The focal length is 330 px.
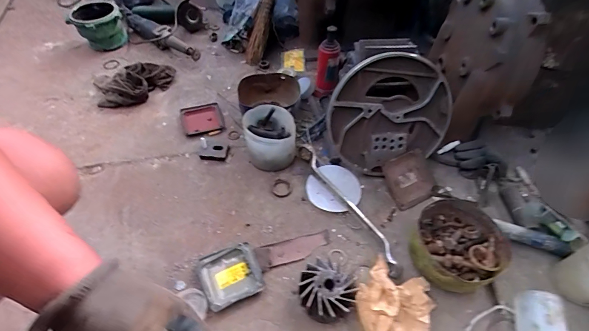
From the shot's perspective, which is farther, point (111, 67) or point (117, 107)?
point (111, 67)

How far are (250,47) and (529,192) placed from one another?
946 mm

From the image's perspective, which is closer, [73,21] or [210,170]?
[210,170]

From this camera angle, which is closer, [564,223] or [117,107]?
[564,223]

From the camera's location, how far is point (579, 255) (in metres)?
0.675

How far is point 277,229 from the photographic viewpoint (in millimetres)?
760

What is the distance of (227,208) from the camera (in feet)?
2.582

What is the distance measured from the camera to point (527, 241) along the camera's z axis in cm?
73.7

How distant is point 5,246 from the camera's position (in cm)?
27.7

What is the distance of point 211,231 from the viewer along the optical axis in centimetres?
75.1

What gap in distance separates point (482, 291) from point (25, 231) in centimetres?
74.9

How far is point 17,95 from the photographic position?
1046 mm

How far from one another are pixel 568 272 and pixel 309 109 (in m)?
0.739

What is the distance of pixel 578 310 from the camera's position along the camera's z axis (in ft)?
2.158

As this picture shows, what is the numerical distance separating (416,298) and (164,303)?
1.647 feet

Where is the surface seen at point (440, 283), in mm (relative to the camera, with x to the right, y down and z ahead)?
(291, 236, 662)

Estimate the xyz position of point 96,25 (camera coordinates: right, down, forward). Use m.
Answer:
(-0.675, -0.476, 1.133)

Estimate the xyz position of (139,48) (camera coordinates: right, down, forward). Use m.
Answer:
(-0.570, -0.430, 1.225)

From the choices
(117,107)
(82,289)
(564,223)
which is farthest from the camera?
(117,107)

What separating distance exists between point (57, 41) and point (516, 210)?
1.634m

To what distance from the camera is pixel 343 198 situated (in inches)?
31.14

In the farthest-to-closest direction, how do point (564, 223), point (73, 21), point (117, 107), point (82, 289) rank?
point (73, 21) > point (117, 107) > point (564, 223) > point (82, 289)

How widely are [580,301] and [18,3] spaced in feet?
7.478
